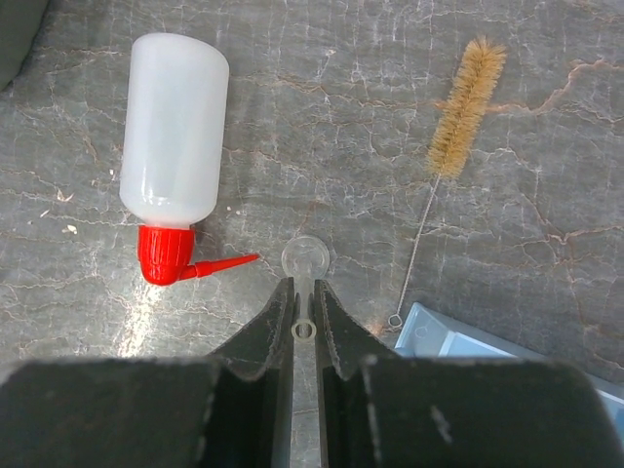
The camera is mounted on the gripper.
How far away does the point at (x=385, y=337) sit from the point where this was shot? Use a full sentence.
Measured from the camera, the point at (x=385, y=337) is 27.6 cm away.
closer one? the point at (x=92, y=321) / the point at (x=141, y=141)
Use a full sentence.
Comparing how far the point at (x=92, y=321) and the point at (x=141, y=141) are from the camera, the nearer is the point at (x=141, y=141).
If you measured straight from the point at (x=92, y=321) to the point at (x=264, y=166) with a ruler, what would you get? Use a full sentence.
The actual distance between the point at (x=92, y=321) and the point at (x=264, y=166) is close to 17.1 cm.
How much further from the camera does the point at (x=150, y=27) appear to be than the point at (x=169, y=389)? Use a full sentence.
The point at (x=150, y=27) is more remote from the camera than the point at (x=169, y=389) by 23.9 cm.
Estimate depth: the point at (x=264, y=166). Use a full sentence.
By my estimate, the point at (x=264, y=166) is 27.3 cm from the camera.
From the camera, how far is the point at (x=114, y=304)? Use a full sentence.
Looking through the camera, the point at (x=114, y=304) is about 27.9 cm away.
